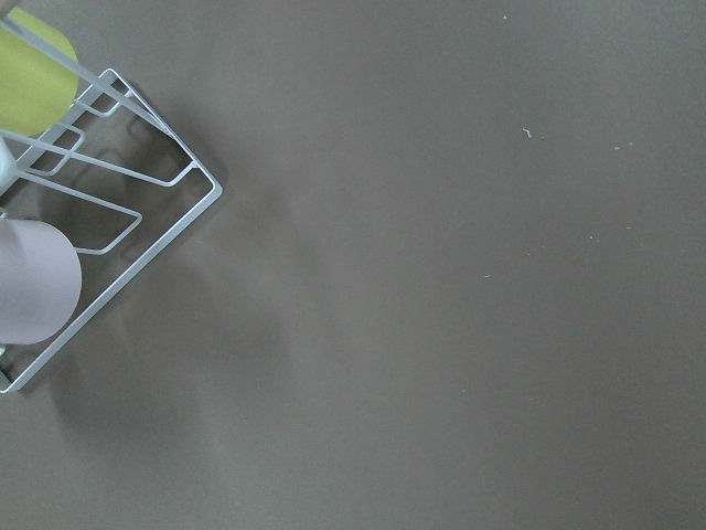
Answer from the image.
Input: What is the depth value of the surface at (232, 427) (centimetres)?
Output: Roughly 37.5 centimetres
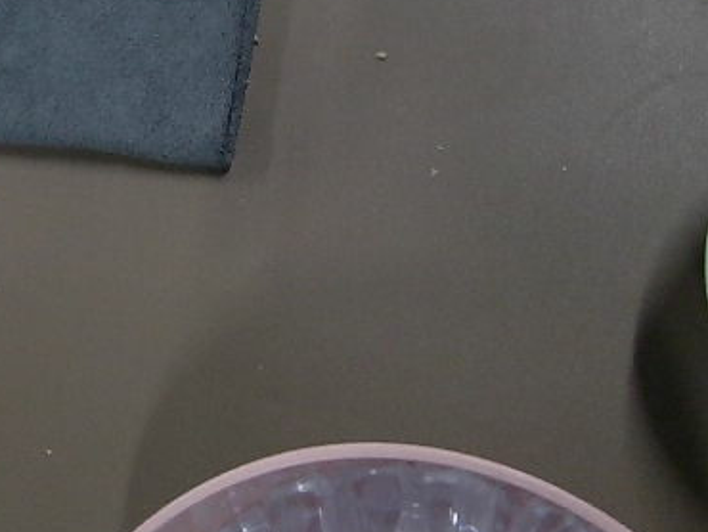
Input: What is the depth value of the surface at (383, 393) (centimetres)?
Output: Roughly 32.3 centimetres
